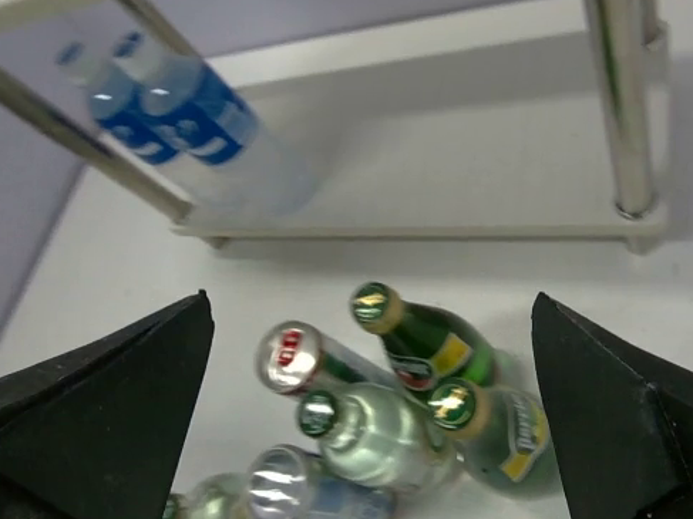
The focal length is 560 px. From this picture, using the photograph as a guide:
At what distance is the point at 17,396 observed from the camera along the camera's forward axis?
0.279 feet

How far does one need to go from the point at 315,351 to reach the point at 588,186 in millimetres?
237

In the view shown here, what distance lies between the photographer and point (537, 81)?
47.4 cm

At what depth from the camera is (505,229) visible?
0.439m

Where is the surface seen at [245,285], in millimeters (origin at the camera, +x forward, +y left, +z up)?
(632, 111, -28)

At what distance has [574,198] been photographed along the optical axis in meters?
0.413

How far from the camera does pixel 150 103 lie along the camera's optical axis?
0.439 meters

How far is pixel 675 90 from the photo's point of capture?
47.6 cm

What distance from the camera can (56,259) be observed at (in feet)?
2.743

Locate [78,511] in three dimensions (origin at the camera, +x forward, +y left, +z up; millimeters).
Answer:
(93, 42, -40)

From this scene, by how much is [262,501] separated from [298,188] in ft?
0.943

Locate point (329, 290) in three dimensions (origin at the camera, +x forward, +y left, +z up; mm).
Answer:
(572, 17, -31)

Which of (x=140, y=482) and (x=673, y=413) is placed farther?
(x=140, y=482)

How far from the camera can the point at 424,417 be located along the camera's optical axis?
1.260 feet

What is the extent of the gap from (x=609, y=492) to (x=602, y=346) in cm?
2.5

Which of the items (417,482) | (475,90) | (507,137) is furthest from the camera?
(475,90)

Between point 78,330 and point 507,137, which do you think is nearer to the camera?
point 507,137

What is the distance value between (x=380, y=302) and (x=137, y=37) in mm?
268

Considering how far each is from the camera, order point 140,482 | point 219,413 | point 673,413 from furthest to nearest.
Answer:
point 219,413 > point 140,482 > point 673,413

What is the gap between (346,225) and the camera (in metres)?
0.513

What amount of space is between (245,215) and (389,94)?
0.191 meters

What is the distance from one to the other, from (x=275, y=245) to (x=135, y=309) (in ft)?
0.668

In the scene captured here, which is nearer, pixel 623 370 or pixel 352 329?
pixel 623 370
